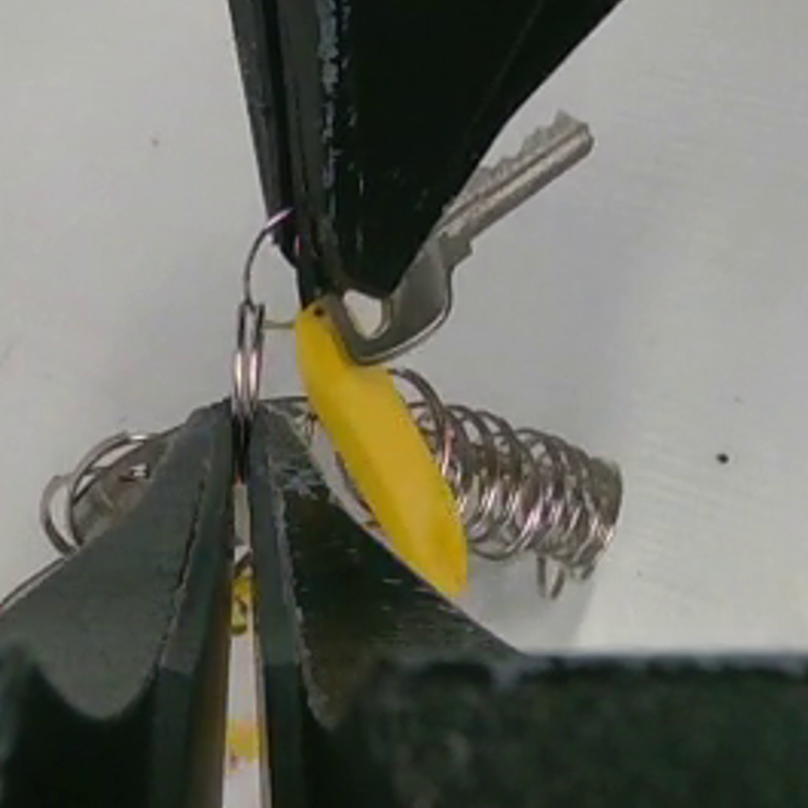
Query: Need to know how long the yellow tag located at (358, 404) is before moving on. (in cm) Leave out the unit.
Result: 4.4
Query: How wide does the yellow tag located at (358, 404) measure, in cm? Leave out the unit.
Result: 1.1
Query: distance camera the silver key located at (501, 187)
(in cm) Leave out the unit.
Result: 15.6
